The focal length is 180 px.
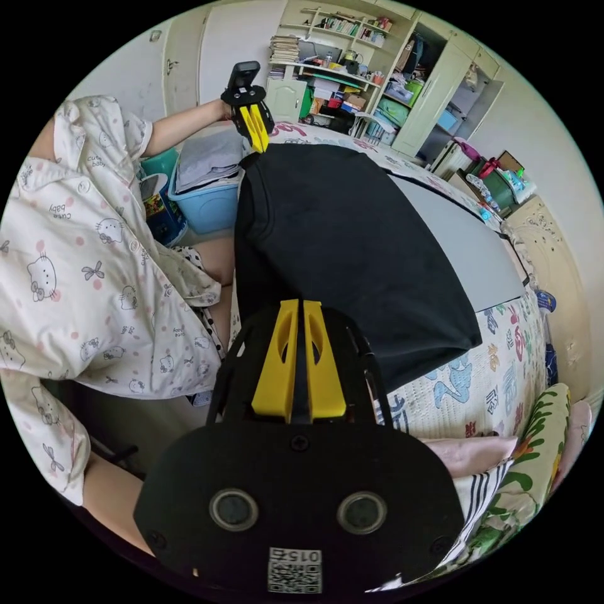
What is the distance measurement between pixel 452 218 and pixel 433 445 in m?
0.925

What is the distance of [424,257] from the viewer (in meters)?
0.437

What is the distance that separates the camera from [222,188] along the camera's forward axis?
0.862 metres

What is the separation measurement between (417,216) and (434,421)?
0.646 m

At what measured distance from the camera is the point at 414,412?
30.3cm

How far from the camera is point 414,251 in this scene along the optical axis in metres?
0.435

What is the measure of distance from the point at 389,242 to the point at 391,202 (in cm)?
21.7

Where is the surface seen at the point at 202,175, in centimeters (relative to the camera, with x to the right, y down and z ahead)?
(-60.4, -80.7, 80.4)

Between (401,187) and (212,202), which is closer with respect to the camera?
(401,187)

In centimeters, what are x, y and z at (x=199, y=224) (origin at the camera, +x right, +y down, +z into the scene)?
(-73.2, -59.4, 106.1)

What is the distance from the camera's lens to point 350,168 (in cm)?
52.4

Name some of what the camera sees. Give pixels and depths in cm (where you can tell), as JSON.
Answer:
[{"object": "shirt", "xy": [340, 240]}, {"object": "blue bin", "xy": [208, 207], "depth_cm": 95.8}]

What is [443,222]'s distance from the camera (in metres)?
0.561

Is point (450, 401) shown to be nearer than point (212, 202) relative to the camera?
Yes

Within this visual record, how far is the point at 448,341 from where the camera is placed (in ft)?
1.166

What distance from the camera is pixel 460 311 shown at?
1.283 ft

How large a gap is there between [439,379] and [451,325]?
14.5cm

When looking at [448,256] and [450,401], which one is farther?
[448,256]
